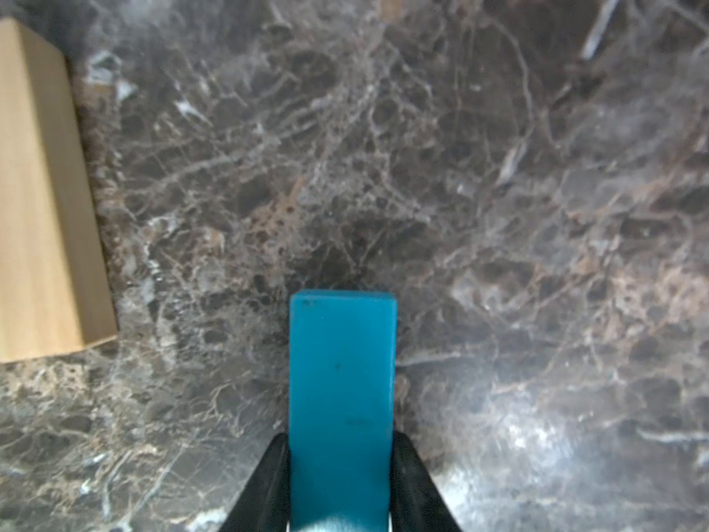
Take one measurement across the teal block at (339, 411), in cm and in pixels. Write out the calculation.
Actual size ≈ 2.9 cm
Opposite edges: (289, 411), (392, 411)
Apparent size = 392 − 289 = 103 px
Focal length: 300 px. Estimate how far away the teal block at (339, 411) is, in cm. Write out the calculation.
Distance = focal length × actual size / apparent size = 300 × 2.9 / 103 = 8.4 cm
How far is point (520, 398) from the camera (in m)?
0.09
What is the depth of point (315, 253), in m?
0.10
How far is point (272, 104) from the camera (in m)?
0.09
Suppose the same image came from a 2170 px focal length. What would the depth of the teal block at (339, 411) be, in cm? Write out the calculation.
Distance = focal length × actual size / apparent size = 2170 × 2.9 / 103 = 61.1 cm
